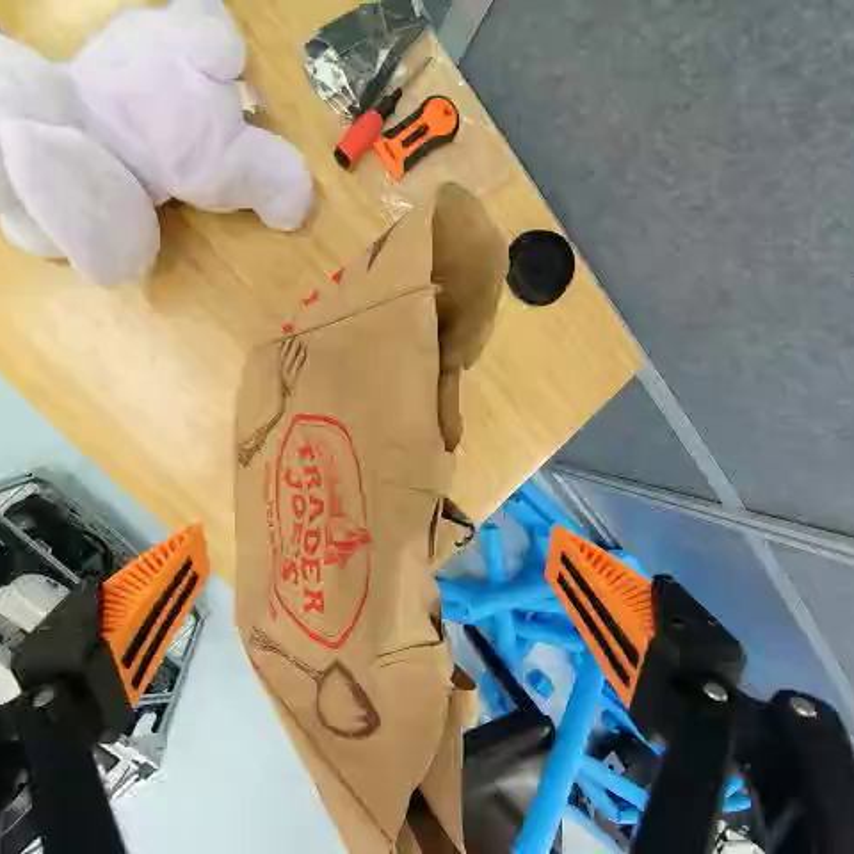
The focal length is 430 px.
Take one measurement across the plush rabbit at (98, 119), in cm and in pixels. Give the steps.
True span ≈ 18.6 cm
Edge pixels: (98, 32), (98, 280)
Apparent span = 280 - 32 = 248 px
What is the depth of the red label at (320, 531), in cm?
33.8
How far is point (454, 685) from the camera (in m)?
0.242
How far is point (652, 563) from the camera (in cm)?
122.9
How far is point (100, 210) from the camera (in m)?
0.314
